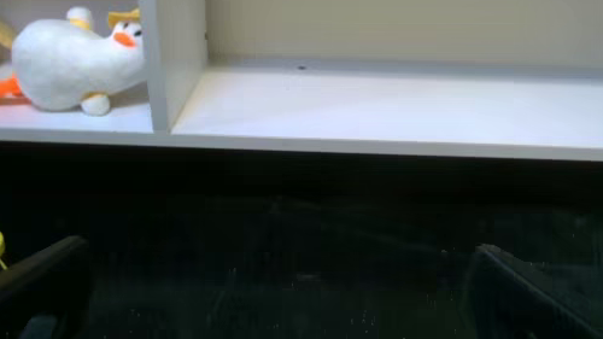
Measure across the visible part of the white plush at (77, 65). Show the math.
Actual size ~ 6.6 cm
Opposite edges: (77, 105), (79, 26)
Apparent size = sqrt((79 - 77)**2 + (105 - 26)**2) = 79 px
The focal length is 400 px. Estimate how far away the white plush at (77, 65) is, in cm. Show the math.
Distance from the camera = focal length * actual size / apparent size = 400 * 6.6 / 79 = 33.4 cm
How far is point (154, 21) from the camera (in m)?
0.276
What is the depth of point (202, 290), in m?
0.284
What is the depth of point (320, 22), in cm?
46.7
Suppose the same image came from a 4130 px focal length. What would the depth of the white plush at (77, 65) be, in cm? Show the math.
Distance from the camera = focal length * actual size / apparent size = 4130 * 6.6 / 79 = 345.0 cm
